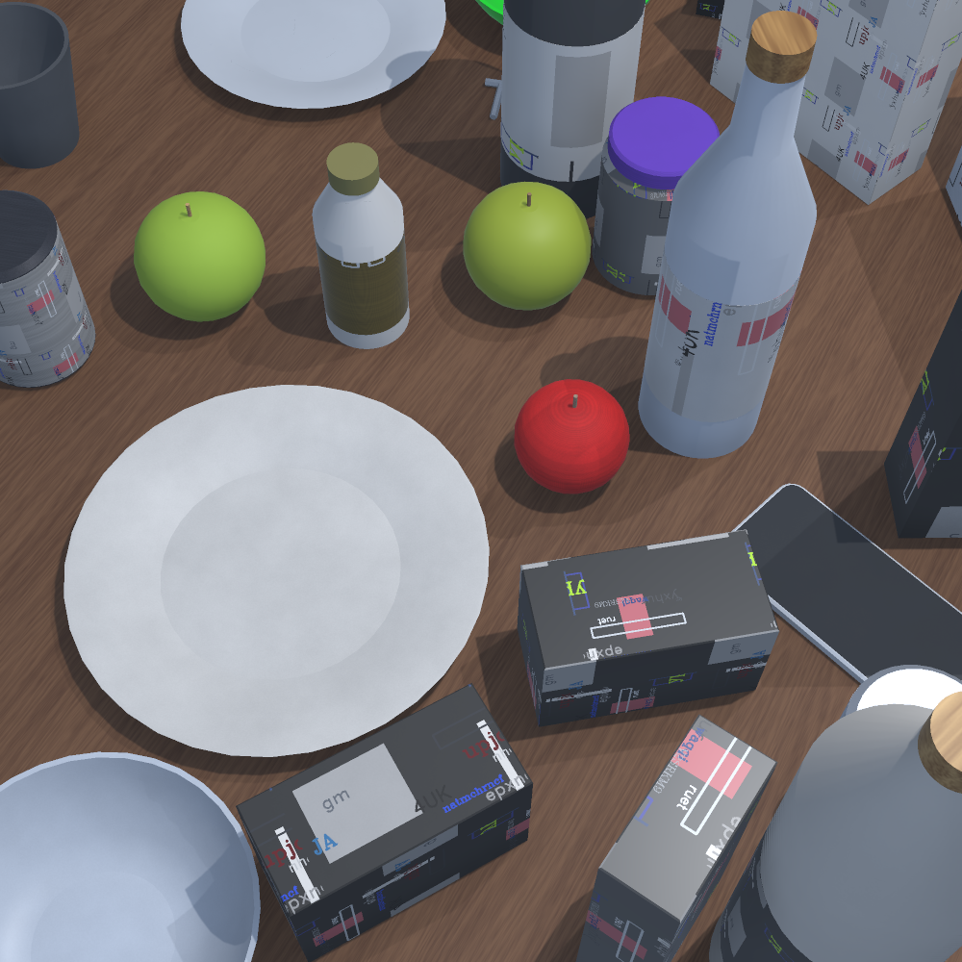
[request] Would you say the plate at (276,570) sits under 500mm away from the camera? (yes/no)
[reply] No
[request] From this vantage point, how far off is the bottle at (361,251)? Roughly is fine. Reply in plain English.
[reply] The bottle at (361,251) lies at roughly 856mm from the camera.
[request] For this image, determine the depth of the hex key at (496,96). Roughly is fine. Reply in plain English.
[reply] Looking through the camera, the hex key at (496,96) is about 1055mm away.
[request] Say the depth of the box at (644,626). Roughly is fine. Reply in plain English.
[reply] The photo places the box at (644,626) at a depth of 745mm.
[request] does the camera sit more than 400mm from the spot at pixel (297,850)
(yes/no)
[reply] Yes
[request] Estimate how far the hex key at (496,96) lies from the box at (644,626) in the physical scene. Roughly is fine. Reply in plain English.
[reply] The real-world distance between the box at (644,626) and the hex key at (496,96) is approximately 480mm.
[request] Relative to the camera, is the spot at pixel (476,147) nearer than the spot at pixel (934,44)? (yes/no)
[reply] No
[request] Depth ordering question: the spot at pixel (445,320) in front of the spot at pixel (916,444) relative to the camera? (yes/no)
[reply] No
